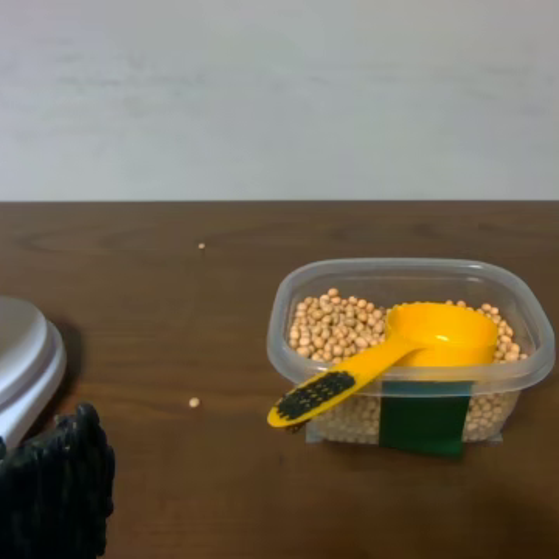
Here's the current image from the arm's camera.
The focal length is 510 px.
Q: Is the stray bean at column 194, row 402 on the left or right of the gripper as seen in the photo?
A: Left.
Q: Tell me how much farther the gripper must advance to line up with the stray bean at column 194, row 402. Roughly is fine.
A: About 19 cm.
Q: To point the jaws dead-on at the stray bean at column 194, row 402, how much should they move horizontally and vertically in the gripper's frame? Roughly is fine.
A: Left: 10 cm, down: 14 cm.
